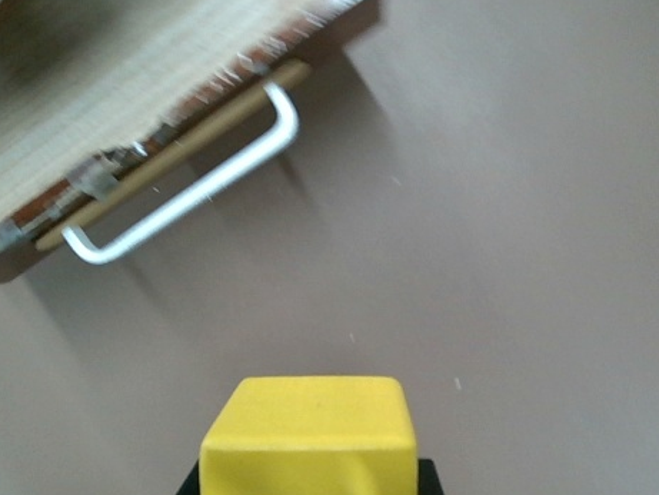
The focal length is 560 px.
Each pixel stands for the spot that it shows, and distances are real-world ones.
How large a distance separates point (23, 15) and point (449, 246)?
14.03 inches

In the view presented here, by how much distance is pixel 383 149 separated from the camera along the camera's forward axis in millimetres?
484

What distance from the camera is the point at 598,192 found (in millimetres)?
464

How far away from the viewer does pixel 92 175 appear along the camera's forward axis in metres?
0.322

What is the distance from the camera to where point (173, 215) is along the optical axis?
1.132ft

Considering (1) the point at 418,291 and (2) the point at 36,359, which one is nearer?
(1) the point at 418,291

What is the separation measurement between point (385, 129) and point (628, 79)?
207mm

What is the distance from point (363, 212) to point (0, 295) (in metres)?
0.350

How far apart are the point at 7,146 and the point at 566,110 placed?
430 millimetres

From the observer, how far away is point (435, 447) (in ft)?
1.601

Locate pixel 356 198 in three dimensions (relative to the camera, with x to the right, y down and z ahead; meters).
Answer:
(0.024, -0.043, 0.488)

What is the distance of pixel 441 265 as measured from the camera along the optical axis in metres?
0.482

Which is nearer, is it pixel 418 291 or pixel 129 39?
pixel 129 39

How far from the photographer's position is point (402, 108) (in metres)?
0.481

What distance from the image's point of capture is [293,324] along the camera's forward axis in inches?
19.65

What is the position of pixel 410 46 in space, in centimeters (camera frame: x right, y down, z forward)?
(7.0, -17.0, 47.8)

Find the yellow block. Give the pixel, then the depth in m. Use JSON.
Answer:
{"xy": [308, 491], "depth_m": 0.132}

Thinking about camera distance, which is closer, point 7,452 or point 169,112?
point 169,112
